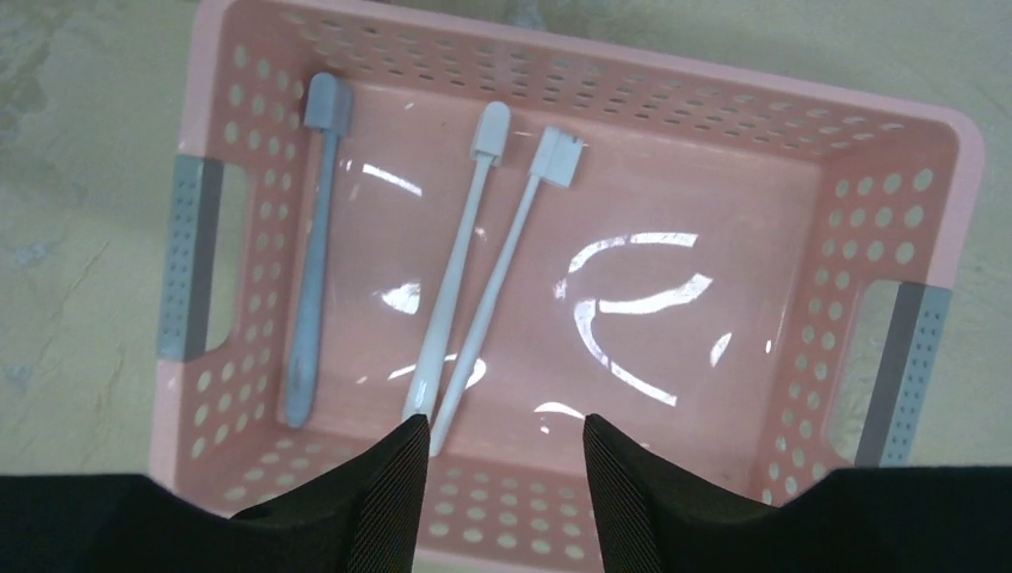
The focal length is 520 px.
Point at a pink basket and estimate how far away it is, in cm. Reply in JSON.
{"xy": [771, 191], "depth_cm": 27.3}
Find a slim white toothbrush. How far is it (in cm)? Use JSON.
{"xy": [556, 158], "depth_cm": 26.0}
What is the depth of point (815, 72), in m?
0.268
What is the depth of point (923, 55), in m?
0.266
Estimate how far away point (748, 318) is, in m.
0.281
